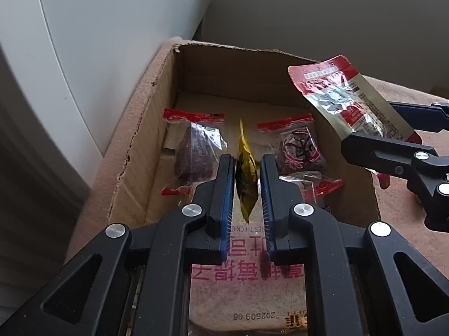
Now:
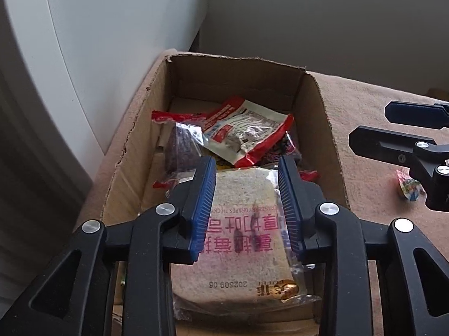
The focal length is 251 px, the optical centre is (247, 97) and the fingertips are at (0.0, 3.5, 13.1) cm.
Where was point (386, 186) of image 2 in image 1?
[405, 192]
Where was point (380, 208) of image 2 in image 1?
[399, 215]
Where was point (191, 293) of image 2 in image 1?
[210, 321]
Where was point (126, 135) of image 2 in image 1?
[131, 135]
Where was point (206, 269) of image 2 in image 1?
[228, 295]
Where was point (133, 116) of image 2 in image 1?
[137, 113]
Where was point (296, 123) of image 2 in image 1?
[316, 125]
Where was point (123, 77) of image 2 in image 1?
[121, 70]
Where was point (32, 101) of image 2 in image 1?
[15, 103]
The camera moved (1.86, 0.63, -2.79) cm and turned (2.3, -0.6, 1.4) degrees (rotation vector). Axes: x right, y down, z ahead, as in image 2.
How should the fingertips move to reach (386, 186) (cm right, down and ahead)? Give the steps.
Match in image 1: (405, 192)
Lens distortion: too large to triangulate
Depth ≈ 24.5 cm
Right of the camera ≈ 16.1 cm
Down from the camera ≈ 10.4 cm
From the fingertips = (right, down, depth) - fingertips = (16.1, 10.4, 24.5) - (0.0, 3.5, 13.1) = (16.1, 6.9, 11.4) cm
Is that point where the fingertips would close? no
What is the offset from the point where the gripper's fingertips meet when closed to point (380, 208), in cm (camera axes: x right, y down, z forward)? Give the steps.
Match in image 1: (399, 215)
Lens distortion: too large to triangulate
Depth ≈ 22.3 cm
Right of the camera ≈ 14.4 cm
Down from the camera ≈ 12.0 cm
From the fingertips = (right, down, depth) - fingertips = (14.4, 12.0, 22.3) - (0.0, 3.5, 13.1) = (14.4, 8.5, 9.2) cm
Is that point where the fingertips would close? no
